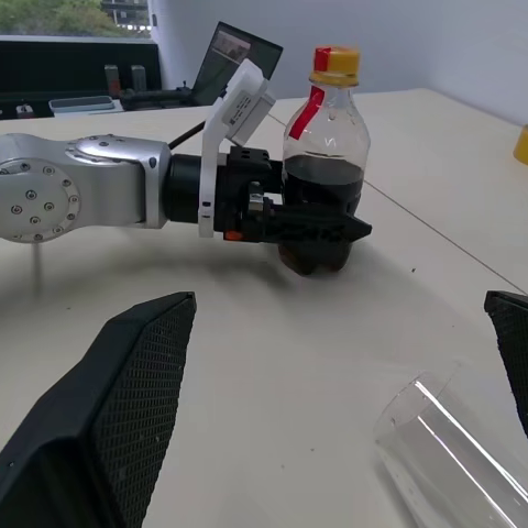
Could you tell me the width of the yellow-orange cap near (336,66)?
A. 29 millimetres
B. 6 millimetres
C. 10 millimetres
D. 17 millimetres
A
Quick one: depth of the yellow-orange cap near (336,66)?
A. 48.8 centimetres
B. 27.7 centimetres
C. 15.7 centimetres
B
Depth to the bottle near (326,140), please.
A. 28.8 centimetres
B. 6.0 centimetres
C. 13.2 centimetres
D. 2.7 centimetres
A
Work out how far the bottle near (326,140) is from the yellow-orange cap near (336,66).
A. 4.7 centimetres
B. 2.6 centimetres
A
